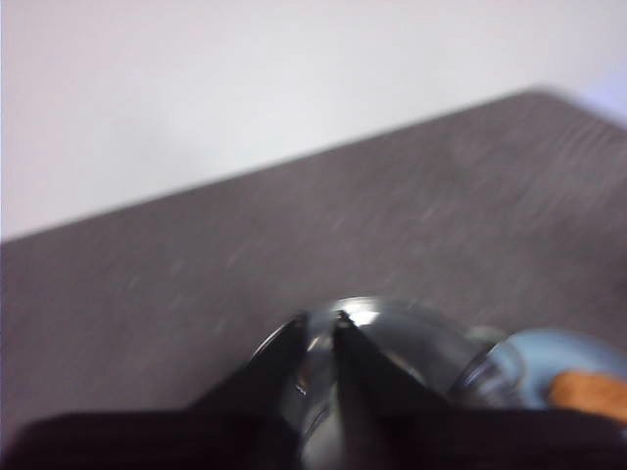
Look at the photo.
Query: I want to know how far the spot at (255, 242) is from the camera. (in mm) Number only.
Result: 712
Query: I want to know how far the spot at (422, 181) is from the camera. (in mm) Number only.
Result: 813
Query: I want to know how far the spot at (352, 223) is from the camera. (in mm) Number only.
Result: 736
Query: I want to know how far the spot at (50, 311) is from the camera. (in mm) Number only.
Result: 629
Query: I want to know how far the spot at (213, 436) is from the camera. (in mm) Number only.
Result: 53
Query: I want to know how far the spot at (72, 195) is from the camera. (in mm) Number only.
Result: 747
